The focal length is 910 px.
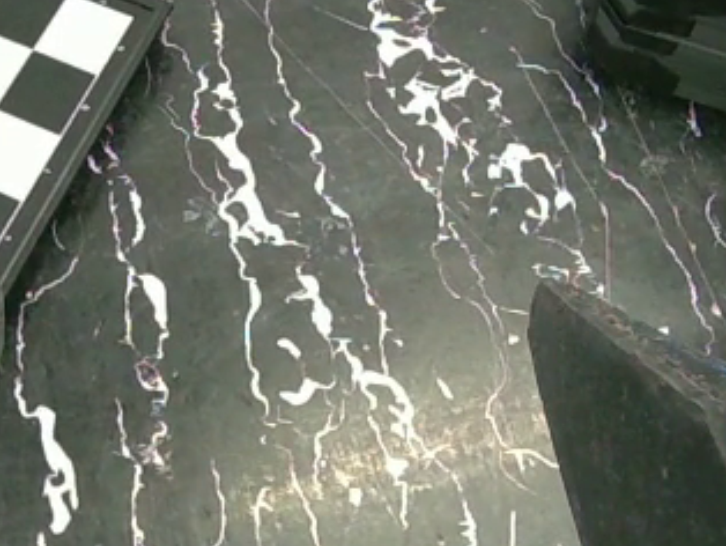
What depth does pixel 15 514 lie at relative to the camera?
371mm

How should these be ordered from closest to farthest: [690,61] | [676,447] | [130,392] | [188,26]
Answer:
1. [676,447]
2. [130,392]
3. [690,61]
4. [188,26]

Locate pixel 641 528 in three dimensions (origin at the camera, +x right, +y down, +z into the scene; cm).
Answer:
(3.3, 3.0, 11.3)

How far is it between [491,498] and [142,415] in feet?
0.494

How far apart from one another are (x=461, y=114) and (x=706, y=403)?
36.1 centimetres

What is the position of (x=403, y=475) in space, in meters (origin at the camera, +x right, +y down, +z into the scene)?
(0.016, 0.084, 0.390)

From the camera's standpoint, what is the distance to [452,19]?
1.522 ft

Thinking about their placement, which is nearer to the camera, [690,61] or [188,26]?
[690,61]

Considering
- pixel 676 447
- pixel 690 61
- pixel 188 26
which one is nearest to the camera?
pixel 676 447

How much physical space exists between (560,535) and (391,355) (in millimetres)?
99

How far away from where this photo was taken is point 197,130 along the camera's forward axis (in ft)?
1.418

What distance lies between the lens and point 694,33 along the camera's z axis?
0.402 meters

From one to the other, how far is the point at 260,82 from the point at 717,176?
225mm

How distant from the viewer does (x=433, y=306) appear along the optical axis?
414 millimetres

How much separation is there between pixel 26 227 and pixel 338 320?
144 millimetres

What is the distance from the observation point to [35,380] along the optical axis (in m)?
0.388

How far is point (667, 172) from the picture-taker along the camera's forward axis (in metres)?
0.445

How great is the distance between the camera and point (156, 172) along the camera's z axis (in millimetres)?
424

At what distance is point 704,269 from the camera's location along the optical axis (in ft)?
1.412

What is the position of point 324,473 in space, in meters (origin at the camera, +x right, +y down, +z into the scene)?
(-0.017, 0.083, 0.387)

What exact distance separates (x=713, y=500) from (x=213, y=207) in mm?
345

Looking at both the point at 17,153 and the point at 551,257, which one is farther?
the point at 551,257
